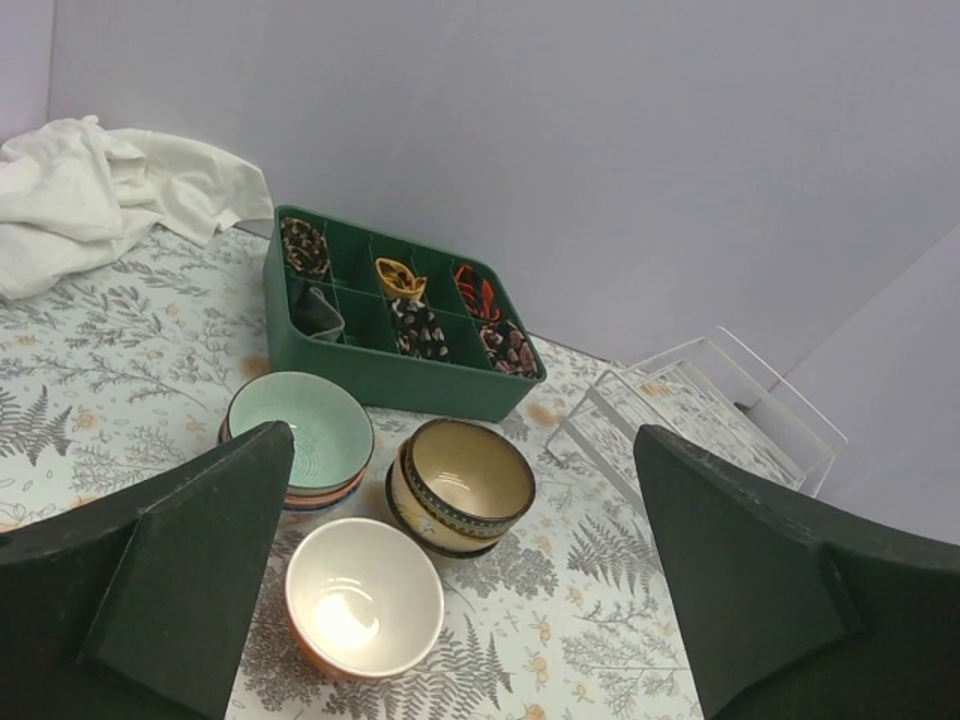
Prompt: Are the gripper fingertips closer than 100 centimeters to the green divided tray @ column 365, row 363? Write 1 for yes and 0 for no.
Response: 1

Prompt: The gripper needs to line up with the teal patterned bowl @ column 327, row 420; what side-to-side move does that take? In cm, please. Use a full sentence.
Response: To be in line with the teal patterned bowl @ column 327, row 420, the fingertips should slide 11.8 centimeters left.

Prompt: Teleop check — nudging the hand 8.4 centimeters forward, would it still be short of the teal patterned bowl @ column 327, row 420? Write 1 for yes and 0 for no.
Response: 1

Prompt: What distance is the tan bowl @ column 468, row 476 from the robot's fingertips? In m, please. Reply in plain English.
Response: Straight-line range from the fingertips to the tan bowl @ column 468, row 476: 0.387 meters.

